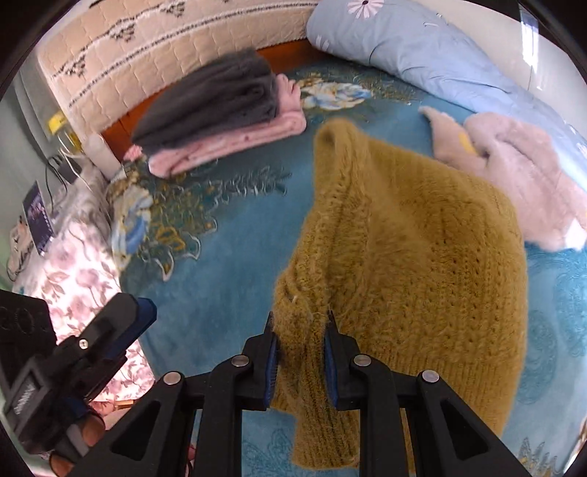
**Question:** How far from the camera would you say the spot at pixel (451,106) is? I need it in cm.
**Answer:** The camera is 36.4 cm from the spot at pixel (451,106).

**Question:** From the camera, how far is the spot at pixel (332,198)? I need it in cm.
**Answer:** I'd estimate 13.0 cm.

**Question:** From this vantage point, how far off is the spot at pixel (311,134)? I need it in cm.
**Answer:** The camera is 35.0 cm from the spot at pixel (311,134).

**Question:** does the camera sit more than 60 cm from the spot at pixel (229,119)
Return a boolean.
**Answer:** false

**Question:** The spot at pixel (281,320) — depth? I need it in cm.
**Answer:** The depth is 10.3 cm.

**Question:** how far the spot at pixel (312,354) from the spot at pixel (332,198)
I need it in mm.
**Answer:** Estimated: 87 mm.

